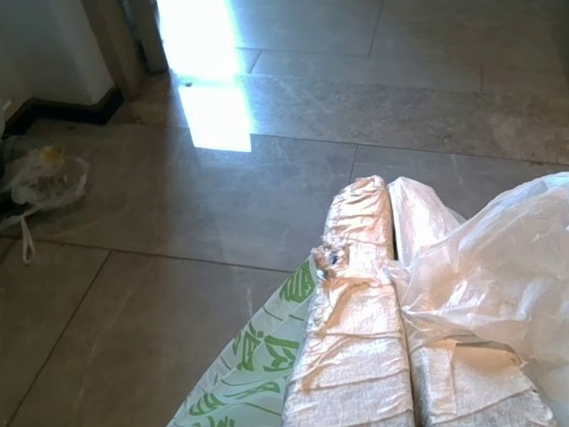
How far do you reckon pixel (189, 223) is from pixel (77, 259) in cm? Round it. Answer in JSON.
Answer:
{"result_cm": 21}
What distance separates pixel (434, 149) from the camera in cm? Round it. Answer in JSON.
Answer:
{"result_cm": 113}
Along the viewing direction, how far away is pixel (77, 259) in cm? Round it. Answer in JSON.
Answer:
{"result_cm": 100}
Tell me whether pixel (284, 147) is closer to the camera than pixel (458, 63). Answer in JSON.
Answer:
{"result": true}
